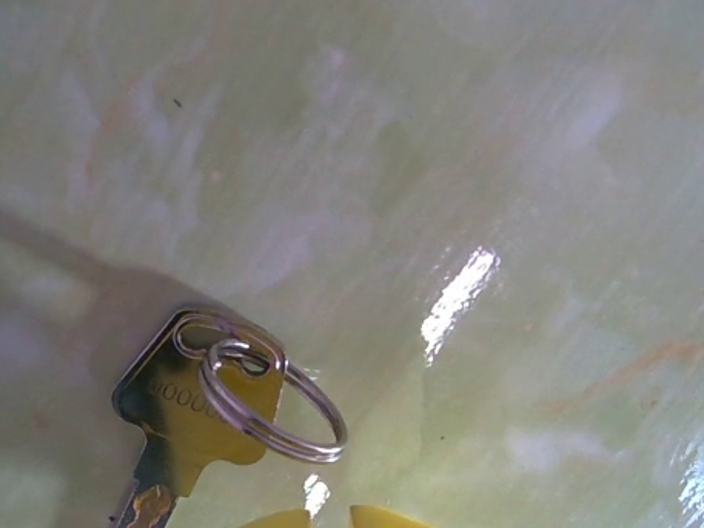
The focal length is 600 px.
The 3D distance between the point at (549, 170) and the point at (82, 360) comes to 3 in.
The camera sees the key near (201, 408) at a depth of 3 in.
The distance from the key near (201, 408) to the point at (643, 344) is 3 in.
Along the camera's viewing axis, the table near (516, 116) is 3 in out.
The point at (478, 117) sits 3 in from the camera.
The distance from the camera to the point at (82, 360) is 3 in.
